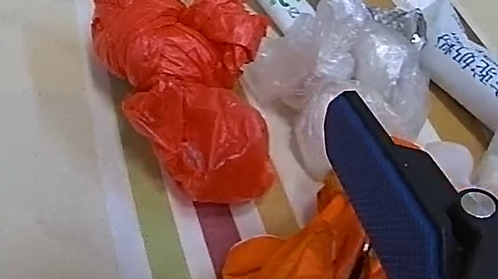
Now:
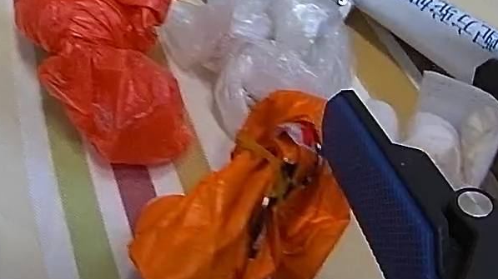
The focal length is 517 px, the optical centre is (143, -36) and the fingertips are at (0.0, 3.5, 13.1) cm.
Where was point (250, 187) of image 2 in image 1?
[354, 234]
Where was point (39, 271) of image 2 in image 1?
out of view
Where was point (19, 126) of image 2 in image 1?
[96, 158]
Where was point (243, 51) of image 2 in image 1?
[326, 90]
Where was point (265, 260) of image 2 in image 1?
out of view
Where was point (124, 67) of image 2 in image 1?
[217, 106]
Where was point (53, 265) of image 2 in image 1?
out of view
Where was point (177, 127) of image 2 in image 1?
[264, 166]
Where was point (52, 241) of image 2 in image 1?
[132, 275]
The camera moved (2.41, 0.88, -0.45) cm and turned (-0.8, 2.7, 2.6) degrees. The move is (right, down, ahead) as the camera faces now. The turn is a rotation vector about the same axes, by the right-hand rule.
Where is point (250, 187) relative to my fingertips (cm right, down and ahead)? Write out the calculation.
Same point in image 1: (354, 234)
Lens distortion: too large to triangulate
Depth by eye ≈ 11.6 cm
Right of the camera ≈ 2.6 cm
Down from the camera ≈ 5.5 cm
Offset = (right, down, depth) − fingertips = (2.6, 5.5, 11.6) − (0.0, 3.5, 13.1) = (2.6, 2.0, -1.5) cm
If I closed now, would that point be between the fingertips? maybe
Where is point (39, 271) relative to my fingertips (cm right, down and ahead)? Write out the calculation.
Same point in image 1: out of view, so can't triangulate
Depth by eye ≈ 13.8 cm
Right of the camera ≈ -3.2 cm
Down from the camera ≈ 9.6 cm
Offset = (right, down, depth) − fingertips = (-3.2, 9.6, 13.8) − (0.0, 3.5, 13.1) = (-3.2, 6.1, 0.7) cm
If I closed now, would that point be between the fingertips? no
